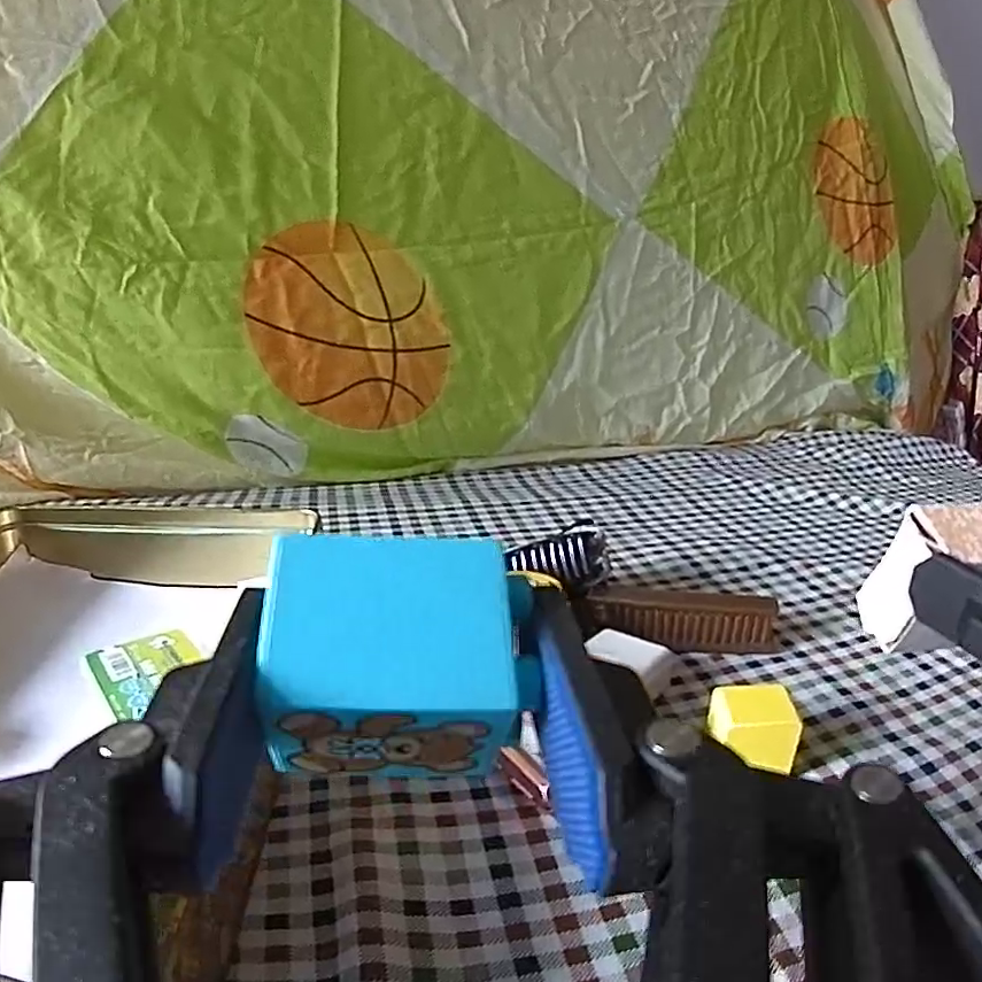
### Coming at the blue cube seen at (384, 640) from the same side as the yellow cube seen at (748, 718): is that the left or right in the camera image? Format: JSON
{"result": "right"}

### To push the blue cube seen at (384, 640) away from the yellow cube seen at (748, 718), which side of the blue cube seen at (384, 640) does my hand go on, right or left, from the camera's view? Format: JSON
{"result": "right"}

